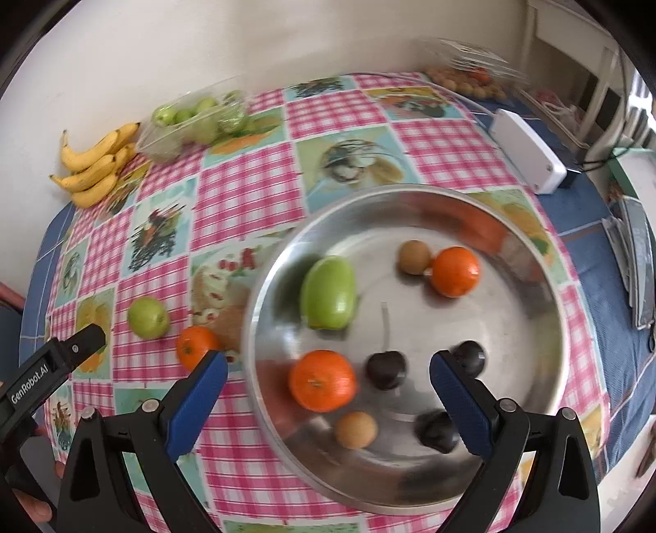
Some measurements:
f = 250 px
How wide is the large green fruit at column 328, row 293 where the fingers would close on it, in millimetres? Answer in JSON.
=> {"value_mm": 37}
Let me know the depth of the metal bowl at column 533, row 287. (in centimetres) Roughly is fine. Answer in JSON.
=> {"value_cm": 15}
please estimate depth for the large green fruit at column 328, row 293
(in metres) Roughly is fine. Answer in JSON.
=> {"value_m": 0.16}
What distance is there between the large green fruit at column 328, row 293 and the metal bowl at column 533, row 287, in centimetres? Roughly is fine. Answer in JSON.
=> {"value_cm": 16}
